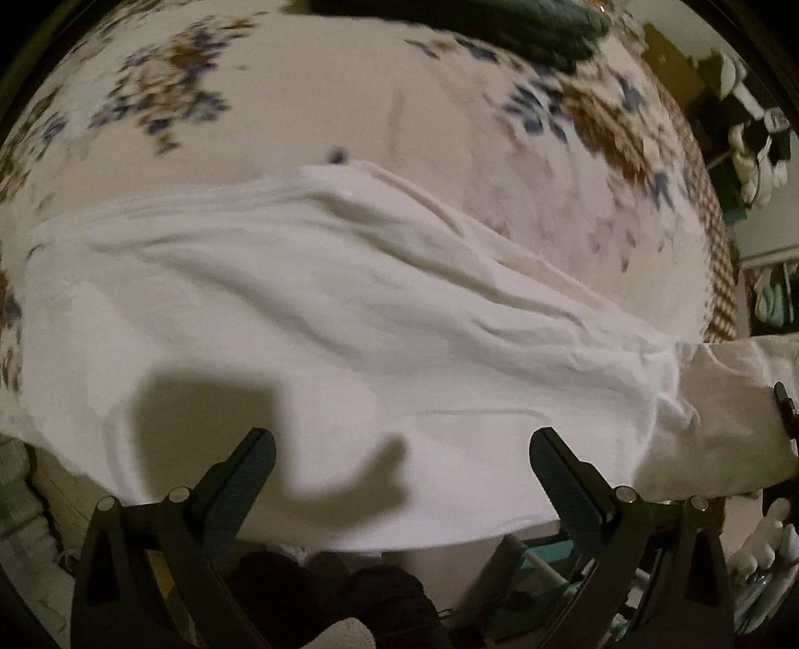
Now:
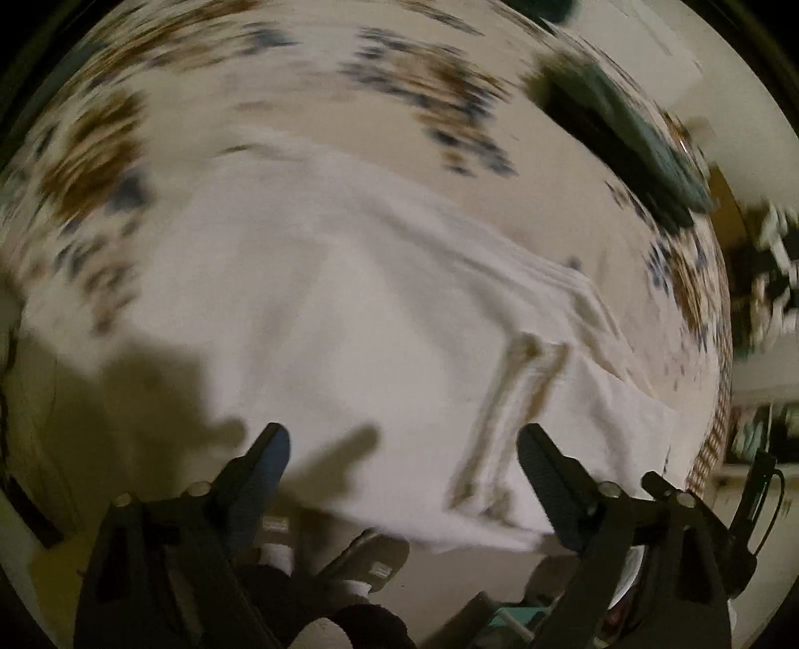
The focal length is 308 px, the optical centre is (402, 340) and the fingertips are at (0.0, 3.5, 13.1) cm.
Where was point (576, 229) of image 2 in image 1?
[336, 116]
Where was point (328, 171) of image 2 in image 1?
[61, 239]
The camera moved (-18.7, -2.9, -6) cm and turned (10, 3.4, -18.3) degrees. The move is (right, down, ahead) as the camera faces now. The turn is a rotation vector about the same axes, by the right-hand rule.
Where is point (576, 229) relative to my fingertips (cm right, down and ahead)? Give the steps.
In image 1: (336, 116)
Lens distortion: too large to triangulate
Depth ≈ 25.8 cm
Right of the camera ≈ 17.4 cm
Down from the camera ≈ -11.1 cm
From the fingertips = (right, down, depth) − fingertips = (17.4, -11.1, 25.8) − (0.0, 3.5, 13.1) = (17.4, -14.6, 12.7) cm
Between the fingers? no
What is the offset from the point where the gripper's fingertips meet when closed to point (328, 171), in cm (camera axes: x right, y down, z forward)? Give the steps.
In image 1: (61, 239)
Lens distortion: too large to triangulate
Depth ≈ 19.7 cm
Right of the camera ≈ -5.4 cm
Down from the camera ≈ -12.4 cm
From the fingertips = (right, down, depth) − fingertips = (-5.4, -12.4, 19.7) − (0.0, 3.5, 13.1) = (-5.4, -15.9, 6.6) cm
Between the fingers? no
